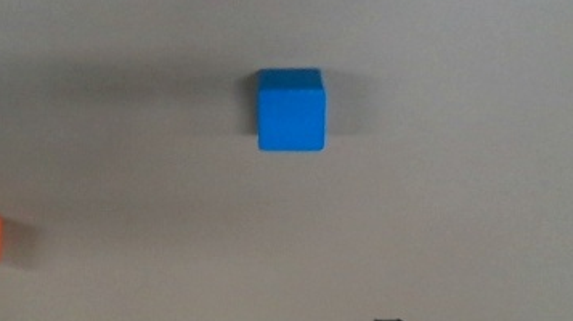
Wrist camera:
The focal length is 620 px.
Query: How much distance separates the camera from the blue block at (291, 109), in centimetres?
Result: 45.6
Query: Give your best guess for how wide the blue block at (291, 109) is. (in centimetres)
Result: 5.0
